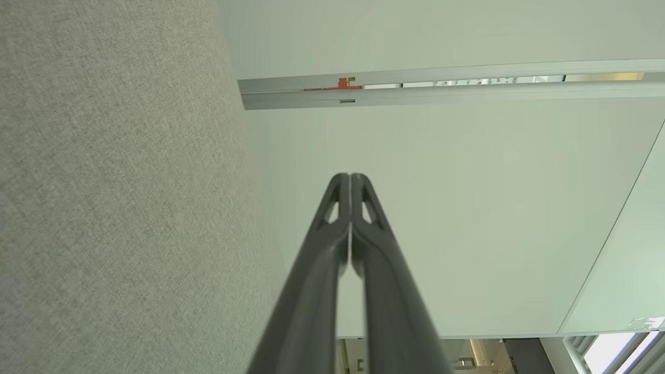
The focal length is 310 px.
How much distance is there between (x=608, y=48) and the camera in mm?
587

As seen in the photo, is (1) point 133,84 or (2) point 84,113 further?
(1) point 133,84

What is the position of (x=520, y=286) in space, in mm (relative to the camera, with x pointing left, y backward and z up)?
(-610, -996, -321)

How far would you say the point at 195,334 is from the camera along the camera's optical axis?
0.268m

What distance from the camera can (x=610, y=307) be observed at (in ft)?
3.430

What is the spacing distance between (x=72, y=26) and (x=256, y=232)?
0.300m

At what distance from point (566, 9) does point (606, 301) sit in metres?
1.003

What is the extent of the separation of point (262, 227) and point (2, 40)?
1.128 ft

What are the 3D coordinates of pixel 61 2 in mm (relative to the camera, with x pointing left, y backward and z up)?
(138, -147, 93)

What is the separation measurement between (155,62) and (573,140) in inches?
33.99

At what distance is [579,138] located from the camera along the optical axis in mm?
709

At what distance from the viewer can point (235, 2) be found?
59.3 centimetres

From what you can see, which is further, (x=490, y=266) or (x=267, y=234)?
(x=490, y=266)

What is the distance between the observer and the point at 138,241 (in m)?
0.205

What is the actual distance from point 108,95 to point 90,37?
32mm

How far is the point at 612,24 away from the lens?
0.560 metres

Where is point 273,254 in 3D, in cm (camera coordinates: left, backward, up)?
(9.1, -49.0, -10.4)

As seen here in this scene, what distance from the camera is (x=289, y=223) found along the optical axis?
92.1 centimetres

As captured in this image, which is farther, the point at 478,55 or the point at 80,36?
the point at 478,55

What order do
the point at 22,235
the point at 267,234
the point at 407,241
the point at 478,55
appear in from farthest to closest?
the point at 407,241 → the point at 478,55 → the point at 267,234 → the point at 22,235

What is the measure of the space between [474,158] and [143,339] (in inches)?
29.48

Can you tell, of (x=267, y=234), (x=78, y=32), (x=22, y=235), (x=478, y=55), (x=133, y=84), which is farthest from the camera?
(x=478, y=55)

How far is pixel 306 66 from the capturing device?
65.7cm
